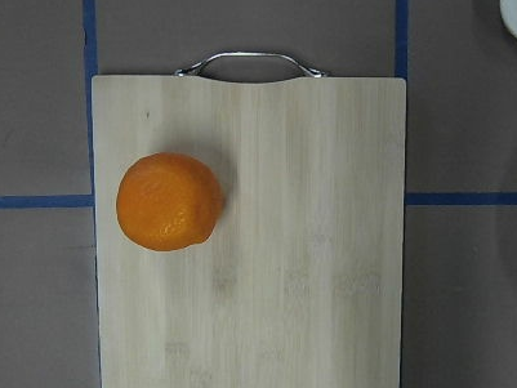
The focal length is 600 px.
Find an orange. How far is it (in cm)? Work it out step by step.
Location: (169, 197)
Edges: (116, 201), (222, 201)
Size in pixels = 222 - 116 = 106 px
Real size ~ 6.9 cm
Distance from the camera = focal length * real size / size in pixels = 600 * 6.9 / 106 = 39.1 cm
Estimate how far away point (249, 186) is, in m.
0.44
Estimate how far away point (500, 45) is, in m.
0.44
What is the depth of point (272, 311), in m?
0.46
